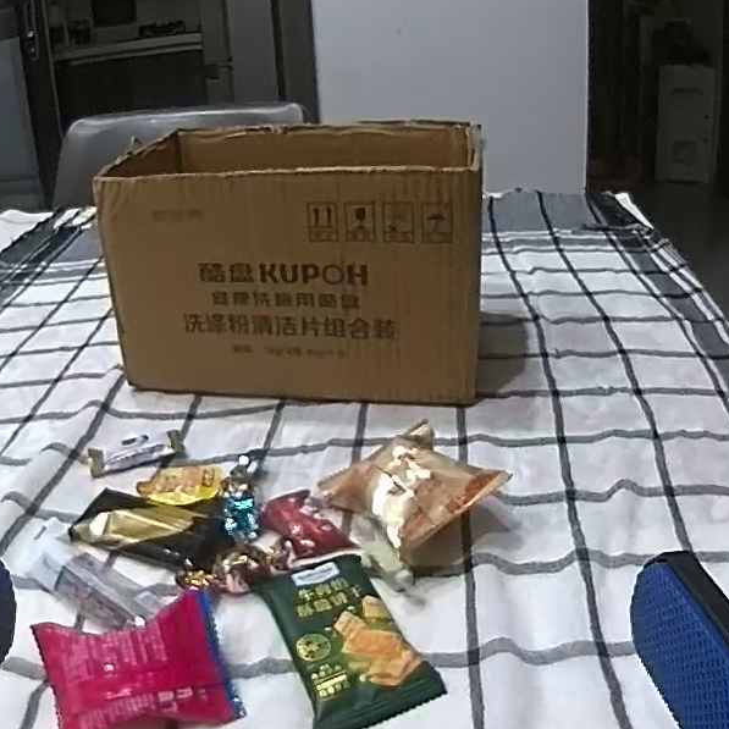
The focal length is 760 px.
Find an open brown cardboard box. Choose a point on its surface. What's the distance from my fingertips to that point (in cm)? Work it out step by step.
Where the fingertips would meet: pixel (329, 538), depth ~ 12.9 cm
Open brown cardboard box: pixel (302, 285), depth ~ 44.7 cm
Ahead = object depth - fingertip depth = 44.7 - 12.9 = 31.8 cm
Right of the fingertips ~ -1.4 cm
Down from the fingertips ~ -6.4 cm
Straight-line distance = sqrt(ahead**2 + right**2 + down**2) = sqrt(31.8**2 + (-1.4)**2 + (-6.4)**2) = 32.5 cm
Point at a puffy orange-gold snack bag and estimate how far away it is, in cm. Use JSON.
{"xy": [412, 486], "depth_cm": 34.7}
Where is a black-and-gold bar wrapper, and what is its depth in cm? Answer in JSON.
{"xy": [149, 529], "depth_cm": 36.5}
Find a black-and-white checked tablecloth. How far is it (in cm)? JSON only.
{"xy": [619, 468], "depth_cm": 39.7}
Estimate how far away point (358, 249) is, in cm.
43.0
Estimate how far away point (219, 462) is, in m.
0.43
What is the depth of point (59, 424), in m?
0.48
